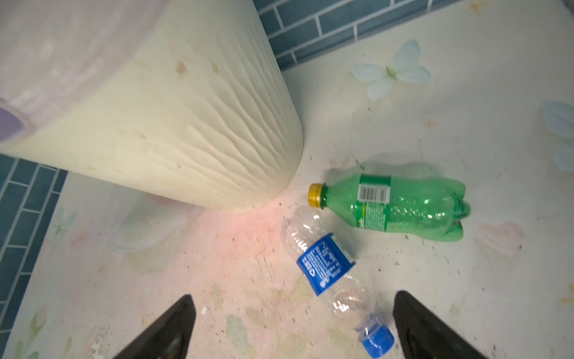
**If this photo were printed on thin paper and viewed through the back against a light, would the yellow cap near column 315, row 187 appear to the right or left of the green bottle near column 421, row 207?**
Right.

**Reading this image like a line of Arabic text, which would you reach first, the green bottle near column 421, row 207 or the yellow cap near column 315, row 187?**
The green bottle.

